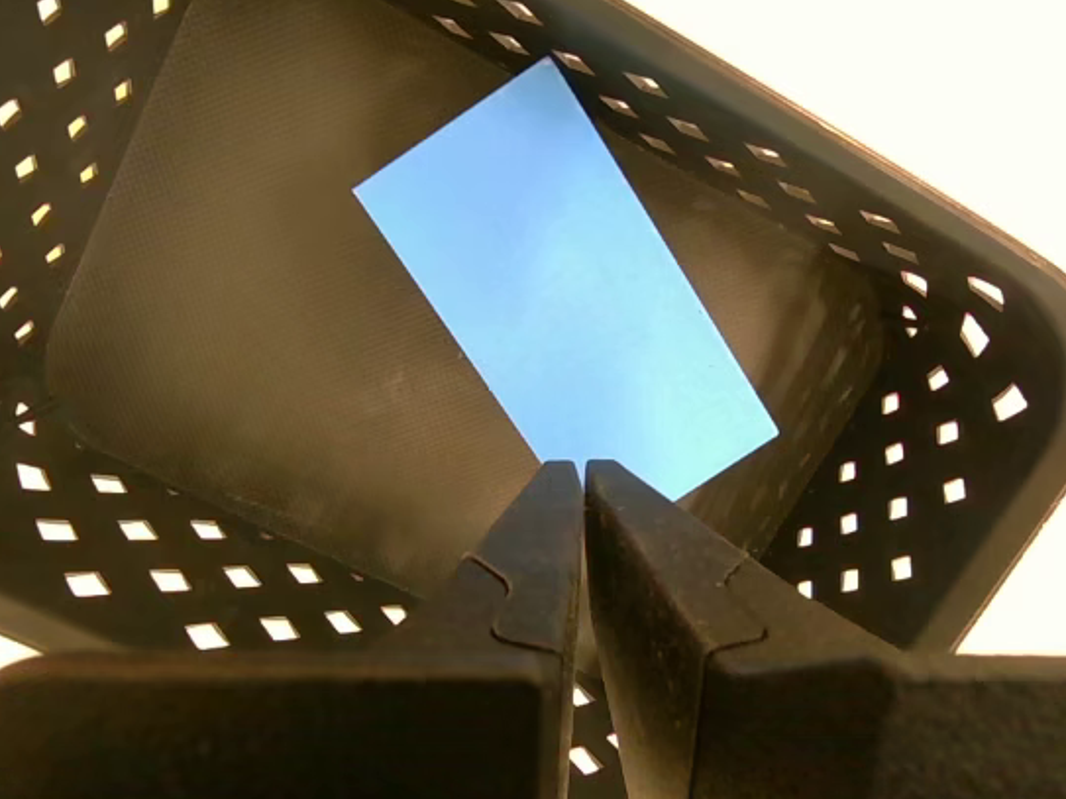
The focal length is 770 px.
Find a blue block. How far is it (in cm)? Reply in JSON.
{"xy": [564, 289], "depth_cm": 15.7}
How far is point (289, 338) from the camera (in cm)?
20.7
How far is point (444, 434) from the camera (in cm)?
21.7
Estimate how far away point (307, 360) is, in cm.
20.8
